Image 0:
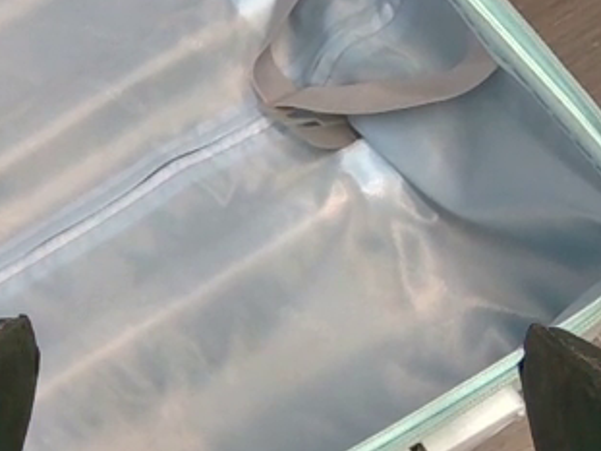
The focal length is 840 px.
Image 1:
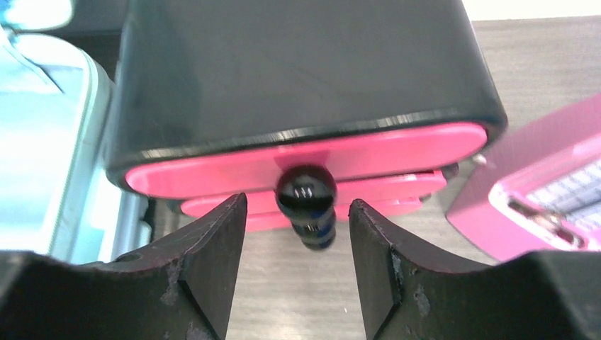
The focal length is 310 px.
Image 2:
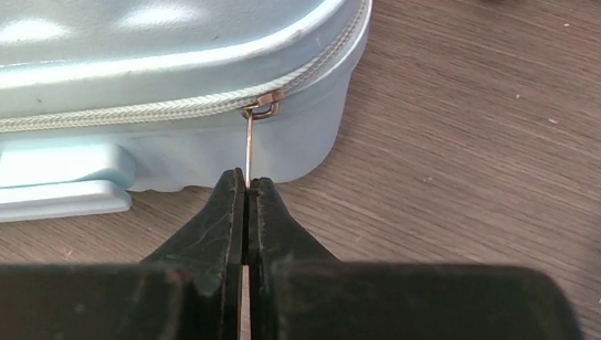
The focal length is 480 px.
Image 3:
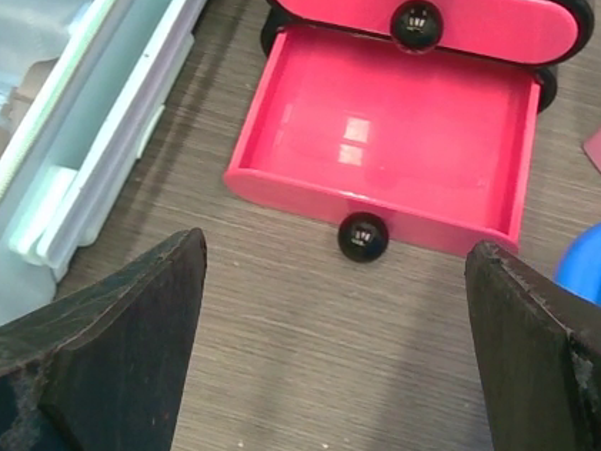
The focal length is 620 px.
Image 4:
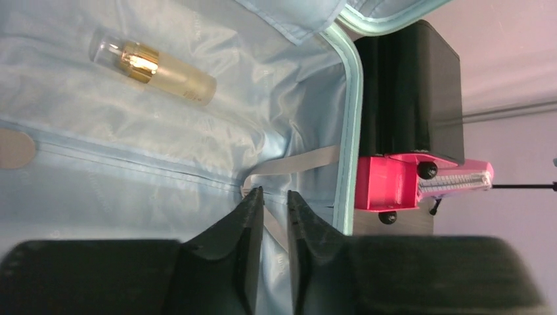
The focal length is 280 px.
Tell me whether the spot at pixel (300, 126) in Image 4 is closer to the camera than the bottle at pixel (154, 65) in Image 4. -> No
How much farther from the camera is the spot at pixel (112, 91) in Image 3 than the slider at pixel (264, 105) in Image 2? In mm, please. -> 186 mm
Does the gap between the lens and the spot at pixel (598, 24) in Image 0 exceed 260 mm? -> Yes
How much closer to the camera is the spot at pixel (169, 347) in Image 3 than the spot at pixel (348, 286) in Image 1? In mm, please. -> 150 mm
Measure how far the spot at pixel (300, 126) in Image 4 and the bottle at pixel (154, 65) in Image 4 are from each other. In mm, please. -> Approx. 208 mm
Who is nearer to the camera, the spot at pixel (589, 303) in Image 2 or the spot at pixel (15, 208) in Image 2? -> The spot at pixel (15, 208) in Image 2
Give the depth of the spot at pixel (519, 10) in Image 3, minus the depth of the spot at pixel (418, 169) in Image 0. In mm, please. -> -76 mm
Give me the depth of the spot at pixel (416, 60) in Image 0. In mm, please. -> Approx. 405 mm
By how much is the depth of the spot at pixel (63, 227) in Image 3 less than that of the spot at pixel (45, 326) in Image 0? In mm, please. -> 148 mm
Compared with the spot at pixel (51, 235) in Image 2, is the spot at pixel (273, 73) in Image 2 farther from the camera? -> No
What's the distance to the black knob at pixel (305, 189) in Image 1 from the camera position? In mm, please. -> Approx. 141 mm
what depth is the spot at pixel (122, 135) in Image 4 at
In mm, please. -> Approx. 282 mm
